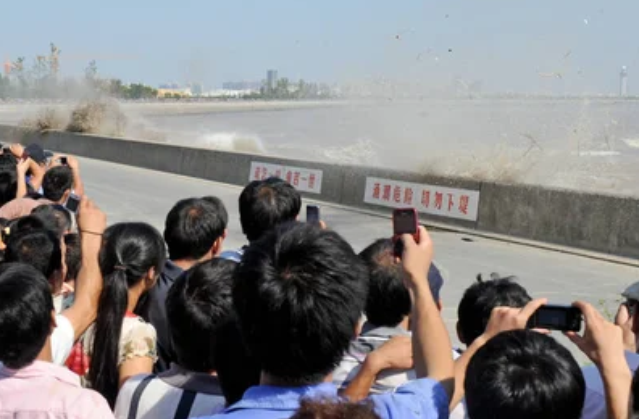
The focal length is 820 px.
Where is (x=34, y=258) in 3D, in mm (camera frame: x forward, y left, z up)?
(4061, 1428, -247)

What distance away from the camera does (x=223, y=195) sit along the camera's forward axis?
1716cm

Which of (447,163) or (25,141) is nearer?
(447,163)

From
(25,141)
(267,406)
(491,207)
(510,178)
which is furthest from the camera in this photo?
(25,141)

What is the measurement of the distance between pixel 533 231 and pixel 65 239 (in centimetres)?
908

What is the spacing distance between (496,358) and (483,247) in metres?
9.91

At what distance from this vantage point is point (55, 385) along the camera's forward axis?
247 centimetres

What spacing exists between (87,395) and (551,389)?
133cm

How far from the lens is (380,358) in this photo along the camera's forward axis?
8.49ft

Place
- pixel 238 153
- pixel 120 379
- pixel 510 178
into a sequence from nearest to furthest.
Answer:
pixel 120 379
pixel 510 178
pixel 238 153

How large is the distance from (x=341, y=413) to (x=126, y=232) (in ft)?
7.46

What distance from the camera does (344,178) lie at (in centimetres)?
1554

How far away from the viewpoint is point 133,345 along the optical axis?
311cm

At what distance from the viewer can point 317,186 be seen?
52.3ft

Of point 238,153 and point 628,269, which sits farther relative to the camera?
point 238,153

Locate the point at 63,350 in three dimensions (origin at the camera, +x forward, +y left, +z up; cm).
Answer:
(304, 95, -53)

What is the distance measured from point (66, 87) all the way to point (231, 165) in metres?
24.3

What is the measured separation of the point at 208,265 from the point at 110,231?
1009mm

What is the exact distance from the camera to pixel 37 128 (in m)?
31.9

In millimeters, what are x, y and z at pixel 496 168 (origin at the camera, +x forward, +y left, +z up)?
(15082, -3230, 759)

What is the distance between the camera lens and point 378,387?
2.91 m

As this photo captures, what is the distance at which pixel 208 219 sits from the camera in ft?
13.2

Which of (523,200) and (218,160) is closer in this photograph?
(523,200)
